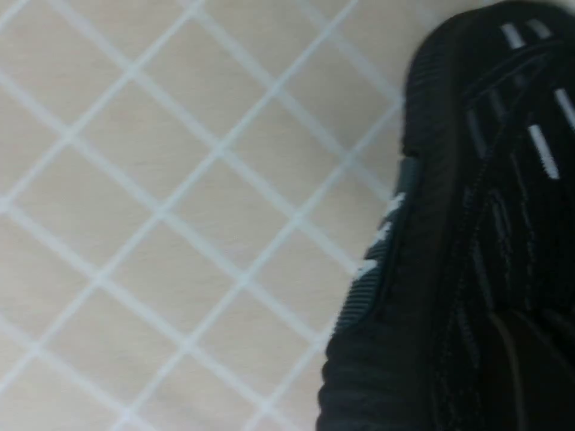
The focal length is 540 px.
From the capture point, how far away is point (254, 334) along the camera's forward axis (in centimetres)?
25.8

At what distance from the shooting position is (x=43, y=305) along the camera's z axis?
0.778 ft

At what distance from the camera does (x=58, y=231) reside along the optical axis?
237 mm

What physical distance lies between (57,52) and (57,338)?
122 millimetres

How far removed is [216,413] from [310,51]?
17.6cm

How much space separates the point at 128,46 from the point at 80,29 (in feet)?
0.07

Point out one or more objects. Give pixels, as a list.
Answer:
- shoes [492,198]

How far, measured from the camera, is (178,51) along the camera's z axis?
0.25 meters

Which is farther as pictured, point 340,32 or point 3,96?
point 340,32

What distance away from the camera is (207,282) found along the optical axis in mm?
252

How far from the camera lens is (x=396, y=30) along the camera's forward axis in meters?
0.27

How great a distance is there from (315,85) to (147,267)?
11.6 centimetres

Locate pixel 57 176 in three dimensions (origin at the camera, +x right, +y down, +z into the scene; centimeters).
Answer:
(-9.7, -1.6, 23.7)

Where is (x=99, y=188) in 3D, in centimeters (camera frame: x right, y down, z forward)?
(-8.1, -1.2, 24.1)

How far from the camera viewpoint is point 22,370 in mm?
236

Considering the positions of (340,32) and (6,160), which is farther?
(340,32)

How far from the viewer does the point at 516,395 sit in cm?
8.2
